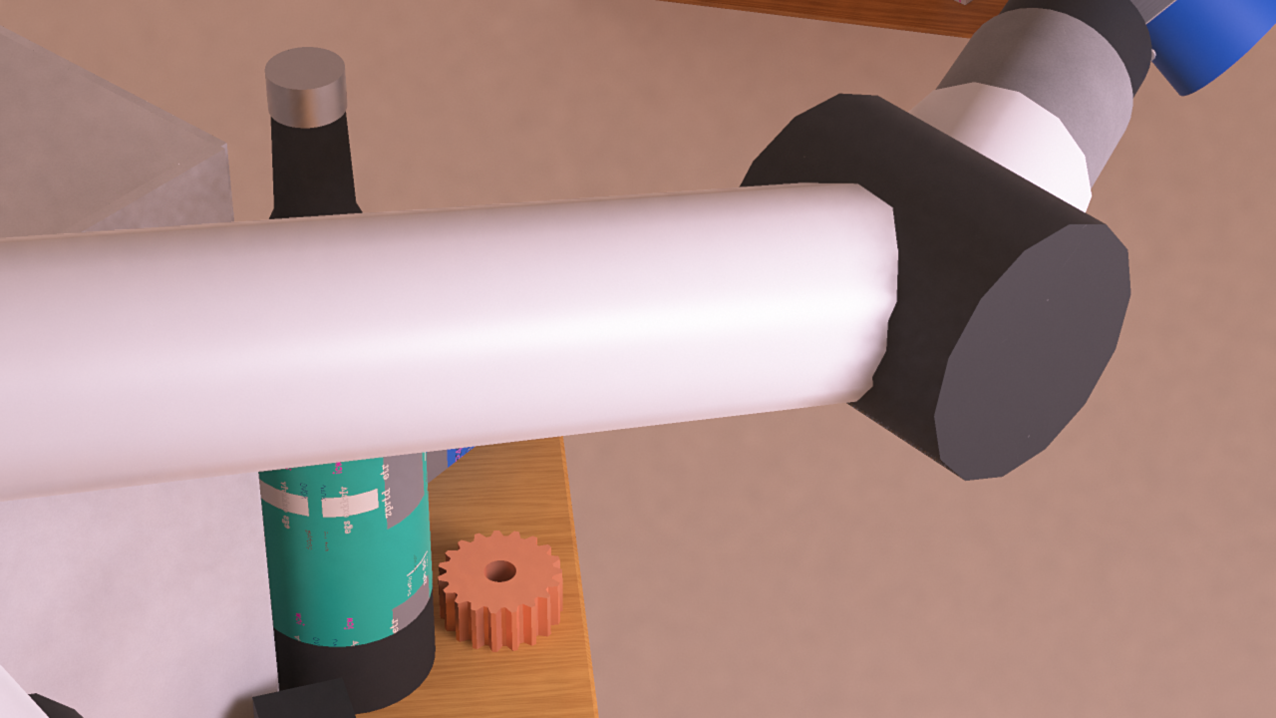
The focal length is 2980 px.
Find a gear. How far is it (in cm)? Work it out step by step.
Pixel: (500, 590)
Edge pixels: (438, 593), (562, 588)
Apparent size = √((562 - 438)² + (593 - 588)²) = 124 px
Actual size ≈ 5.4 cm
Depth = focal length × actual size / apparent size = 2980 × 5.4 / 124 = 129.8 cm
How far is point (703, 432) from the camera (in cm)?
270.8
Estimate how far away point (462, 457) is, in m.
1.41
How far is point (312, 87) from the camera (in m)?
1.11
